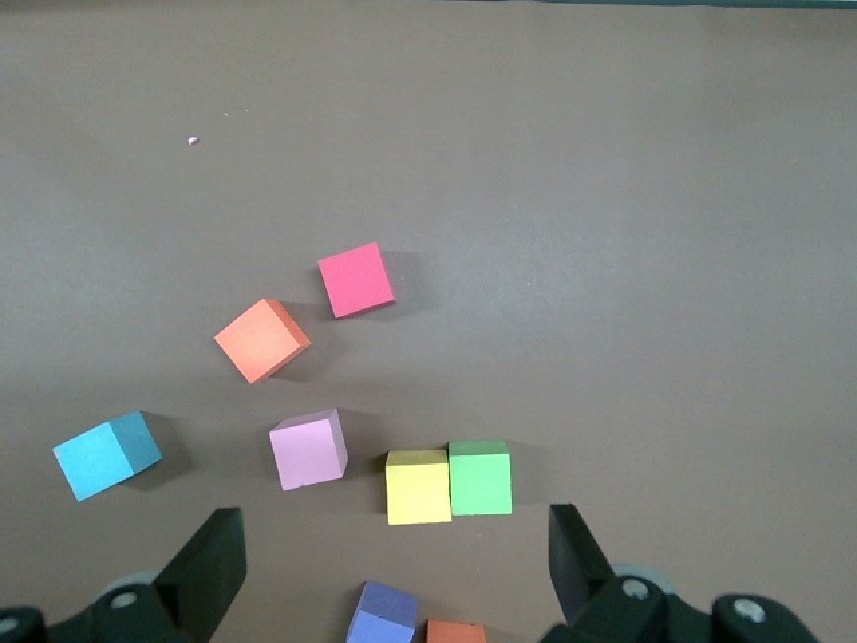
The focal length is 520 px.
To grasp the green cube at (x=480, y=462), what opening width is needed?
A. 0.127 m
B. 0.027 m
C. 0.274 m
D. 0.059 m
D

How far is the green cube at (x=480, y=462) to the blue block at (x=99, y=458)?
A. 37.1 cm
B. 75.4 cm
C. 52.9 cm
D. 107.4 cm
A

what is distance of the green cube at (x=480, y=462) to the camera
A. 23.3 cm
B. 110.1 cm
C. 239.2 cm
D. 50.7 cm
D

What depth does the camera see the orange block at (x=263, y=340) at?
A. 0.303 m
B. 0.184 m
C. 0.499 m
C

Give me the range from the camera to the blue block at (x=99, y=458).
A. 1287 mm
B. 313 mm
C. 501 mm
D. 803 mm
C

